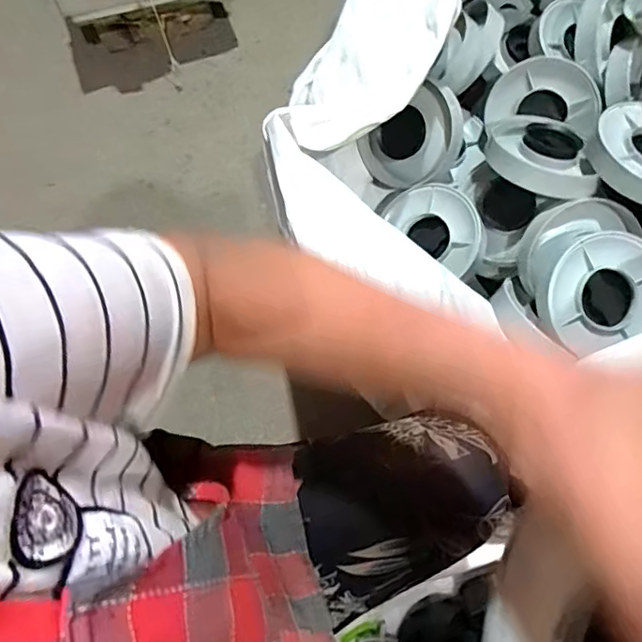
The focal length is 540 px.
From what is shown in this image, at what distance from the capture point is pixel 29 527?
191mm

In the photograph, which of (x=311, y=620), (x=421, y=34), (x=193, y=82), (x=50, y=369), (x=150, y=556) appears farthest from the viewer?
(x=193, y=82)

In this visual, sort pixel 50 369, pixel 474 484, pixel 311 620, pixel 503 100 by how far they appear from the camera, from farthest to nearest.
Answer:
pixel 503 100, pixel 311 620, pixel 474 484, pixel 50 369

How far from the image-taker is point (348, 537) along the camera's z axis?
390mm

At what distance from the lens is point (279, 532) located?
399 mm

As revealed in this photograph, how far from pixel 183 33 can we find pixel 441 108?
822 mm

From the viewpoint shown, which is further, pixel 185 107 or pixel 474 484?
pixel 185 107

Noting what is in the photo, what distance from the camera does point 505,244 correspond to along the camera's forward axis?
70.1 cm

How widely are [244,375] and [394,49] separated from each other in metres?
0.53

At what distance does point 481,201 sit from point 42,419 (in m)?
0.64

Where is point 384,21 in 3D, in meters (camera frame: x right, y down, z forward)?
(0.080, -0.372, 0.626)

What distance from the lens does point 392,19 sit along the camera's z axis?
621mm

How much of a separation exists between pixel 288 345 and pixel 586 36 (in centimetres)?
69.0

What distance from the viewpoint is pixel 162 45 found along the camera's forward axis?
1.24 metres

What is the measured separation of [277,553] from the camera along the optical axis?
15.77 inches

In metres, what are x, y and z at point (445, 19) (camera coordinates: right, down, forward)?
(0.151, -0.363, 0.602)

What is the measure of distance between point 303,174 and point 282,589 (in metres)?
0.37

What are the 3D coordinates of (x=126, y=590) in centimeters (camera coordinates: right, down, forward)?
(-7.4, 10.2, 22.5)

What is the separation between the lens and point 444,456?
370 mm

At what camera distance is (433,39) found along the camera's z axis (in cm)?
60.8

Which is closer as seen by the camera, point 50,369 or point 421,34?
point 50,369

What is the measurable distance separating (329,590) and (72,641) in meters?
0.25

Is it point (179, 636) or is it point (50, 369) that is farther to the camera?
point (179, 636)
